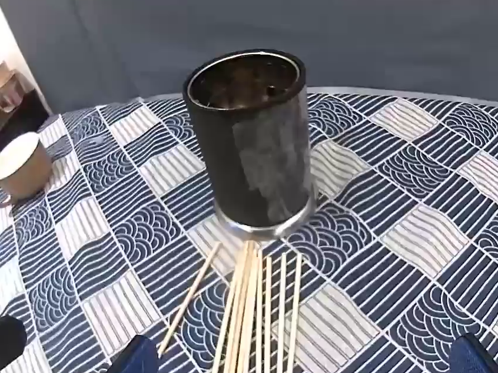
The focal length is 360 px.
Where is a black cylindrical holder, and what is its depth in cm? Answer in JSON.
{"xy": [265, 194], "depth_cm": 33.0}
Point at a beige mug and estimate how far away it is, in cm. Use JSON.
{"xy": [20, 170], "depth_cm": 40.5}
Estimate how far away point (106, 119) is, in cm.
54.6
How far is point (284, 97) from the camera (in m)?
0.266
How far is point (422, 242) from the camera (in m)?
0.364
